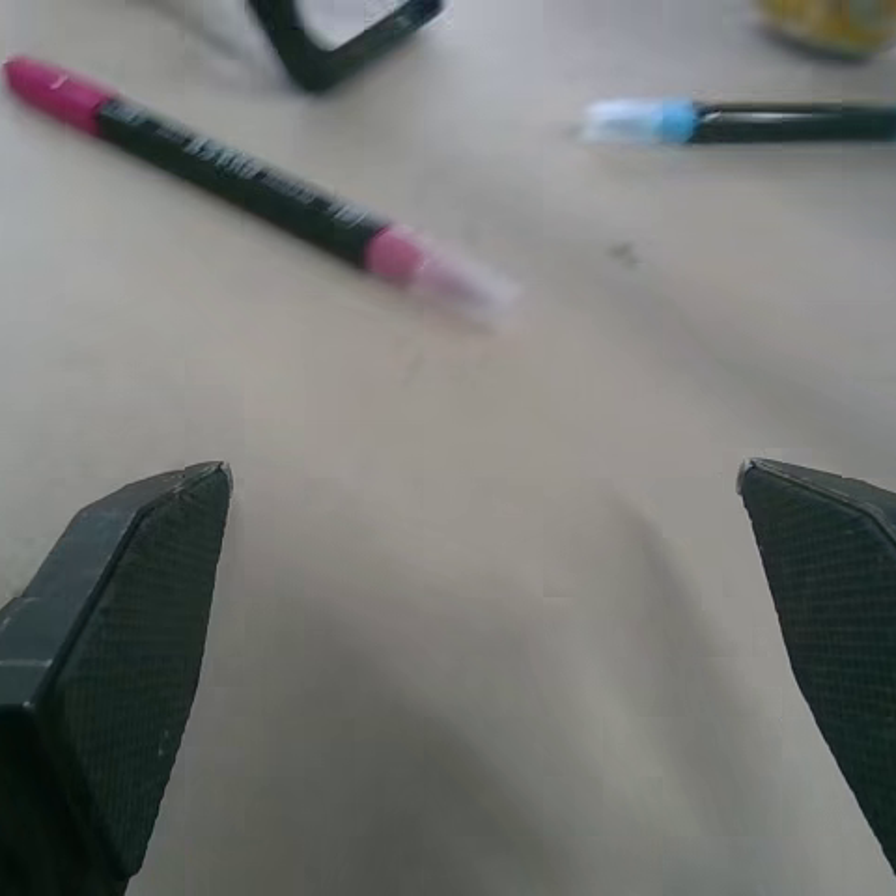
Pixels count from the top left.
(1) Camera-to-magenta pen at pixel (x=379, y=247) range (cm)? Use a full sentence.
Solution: In this image, the depth of the magenta pen at pixel (x=379, y=247) is roughly 14.9 centimetres.
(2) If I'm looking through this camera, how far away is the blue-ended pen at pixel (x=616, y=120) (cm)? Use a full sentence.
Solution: The camera's distance to the blue-ended pen at pixel (x=616, y=120) comes out to 20.0 centimetres.
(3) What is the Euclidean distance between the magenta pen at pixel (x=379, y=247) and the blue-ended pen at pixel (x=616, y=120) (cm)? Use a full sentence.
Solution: Going straight from the magenta pen at pixel (x=379, y=247) to the blue-ended pen at pixel (x=616, y=120) covers 9.3 centimetres.
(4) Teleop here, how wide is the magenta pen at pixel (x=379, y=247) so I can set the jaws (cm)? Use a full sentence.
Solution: A grasp on the magenta pen at pixel (x=379, y=247) requires a jaw opening of about 1.1 centimetres.
